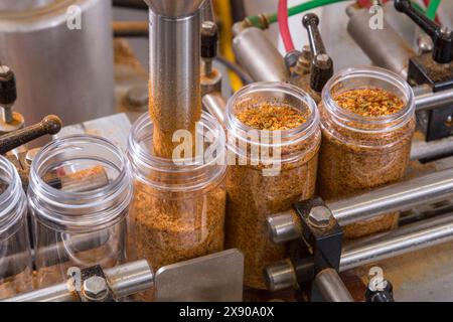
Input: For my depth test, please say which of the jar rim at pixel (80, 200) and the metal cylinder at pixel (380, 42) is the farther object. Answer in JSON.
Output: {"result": "metal cylinder"}
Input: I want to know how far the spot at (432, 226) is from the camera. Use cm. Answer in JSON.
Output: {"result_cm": 90.2}
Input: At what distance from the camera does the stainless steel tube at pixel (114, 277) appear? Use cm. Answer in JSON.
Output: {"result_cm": 82.9}
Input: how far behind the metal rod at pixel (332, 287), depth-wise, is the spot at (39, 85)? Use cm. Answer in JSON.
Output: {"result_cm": 19.2}
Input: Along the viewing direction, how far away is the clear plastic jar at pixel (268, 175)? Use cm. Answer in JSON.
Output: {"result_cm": 86.0}
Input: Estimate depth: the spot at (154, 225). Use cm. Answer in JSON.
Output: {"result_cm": 86.1}
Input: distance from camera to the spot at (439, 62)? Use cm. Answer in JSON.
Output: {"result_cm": 97.5}
